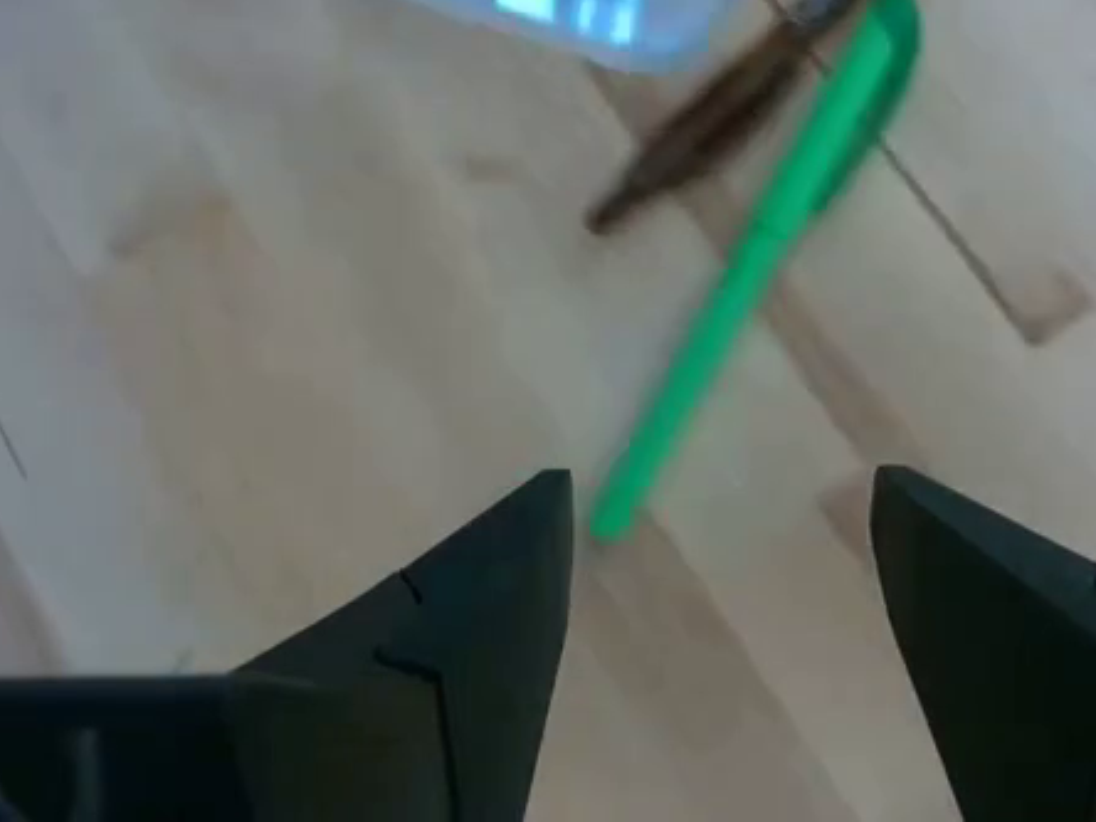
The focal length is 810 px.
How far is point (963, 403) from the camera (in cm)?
17.5
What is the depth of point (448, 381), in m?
0.186
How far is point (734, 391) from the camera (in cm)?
17.9
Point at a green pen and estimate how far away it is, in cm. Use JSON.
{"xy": [862, 90], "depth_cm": 17.3}
